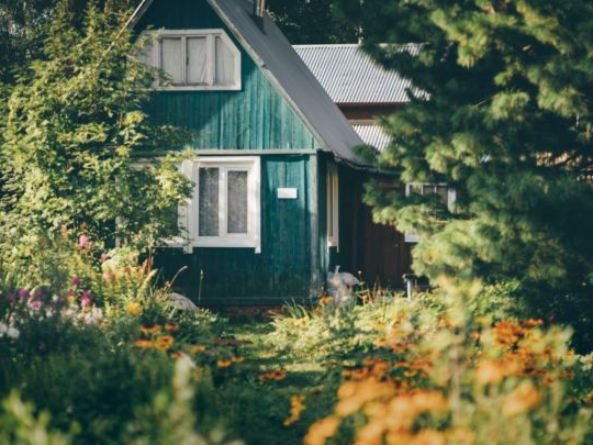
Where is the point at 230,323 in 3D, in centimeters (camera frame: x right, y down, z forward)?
(-101, 153, 3295)

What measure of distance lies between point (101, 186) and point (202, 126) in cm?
500

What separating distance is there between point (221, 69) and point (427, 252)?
14.4 metres

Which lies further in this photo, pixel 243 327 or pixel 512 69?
pixel 243 327

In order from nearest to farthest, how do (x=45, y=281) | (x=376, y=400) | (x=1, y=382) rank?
(x=376, y=400) → (x=1, y=382) → (x=45, y=281)

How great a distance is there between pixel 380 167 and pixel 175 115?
12.5 meters

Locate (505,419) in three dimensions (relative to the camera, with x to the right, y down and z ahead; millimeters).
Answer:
(1016, 954, 10539)

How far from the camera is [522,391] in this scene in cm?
978

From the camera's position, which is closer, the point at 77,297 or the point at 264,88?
the point at 77,297

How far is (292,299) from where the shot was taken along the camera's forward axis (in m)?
31.0

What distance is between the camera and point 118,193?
1141 inches

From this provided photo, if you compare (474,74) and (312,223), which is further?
(312,223)

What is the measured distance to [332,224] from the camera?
39.4 metres

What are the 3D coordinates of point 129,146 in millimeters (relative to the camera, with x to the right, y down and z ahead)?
(-2477, -1121, 32146)

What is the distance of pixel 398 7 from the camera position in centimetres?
2090

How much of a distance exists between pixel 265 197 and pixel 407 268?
986cm

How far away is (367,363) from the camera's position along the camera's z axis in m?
14.1

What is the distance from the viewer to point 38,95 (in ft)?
95.2

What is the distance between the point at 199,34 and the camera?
3345cm

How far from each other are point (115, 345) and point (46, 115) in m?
10.8

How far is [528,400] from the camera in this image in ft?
31.4

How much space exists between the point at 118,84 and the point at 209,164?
14.5ft

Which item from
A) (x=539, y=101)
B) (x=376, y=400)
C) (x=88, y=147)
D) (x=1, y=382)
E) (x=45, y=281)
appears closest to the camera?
(x=376, y=400)
